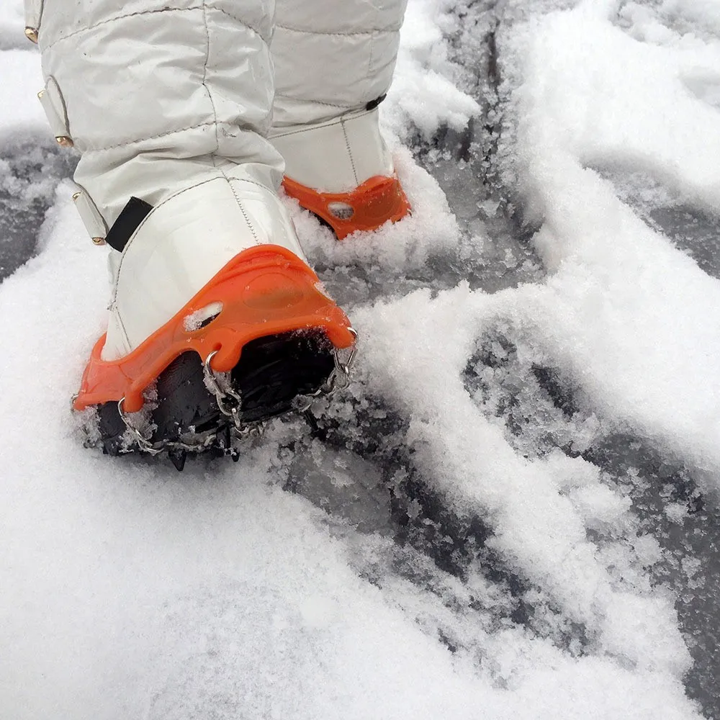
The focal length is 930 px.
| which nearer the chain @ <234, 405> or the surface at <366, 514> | chain @ <234, 405> |
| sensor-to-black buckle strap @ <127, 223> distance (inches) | 20.1 |
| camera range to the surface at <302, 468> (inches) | 23.8 |
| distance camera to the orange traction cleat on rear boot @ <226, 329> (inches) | 18.0 |
